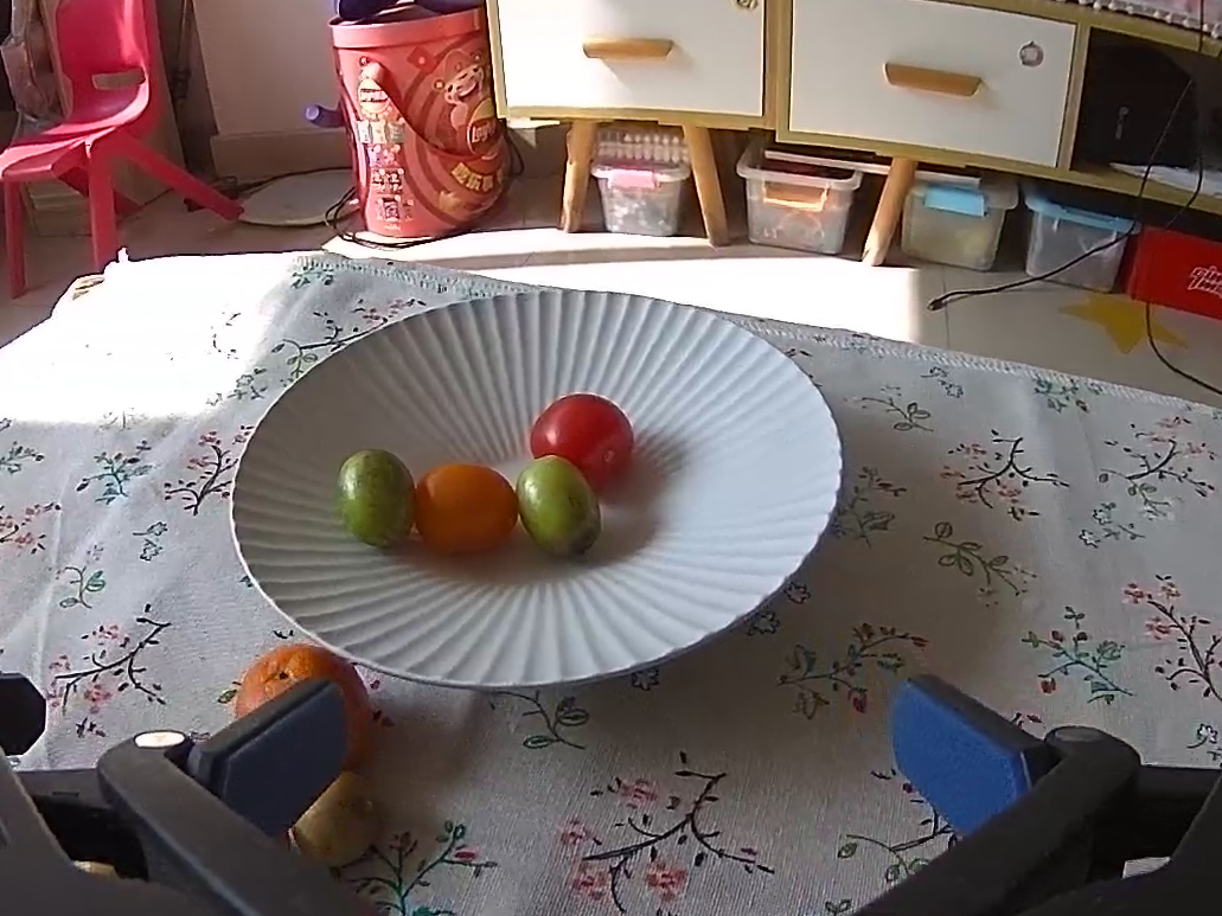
After a vertical flip of this frame, where would the floral cloth at (1175, 576) appear: right or left? right
For someone standing in front of the camera and facing it, is the floral cloth at (1175, 576) to their left or right? left
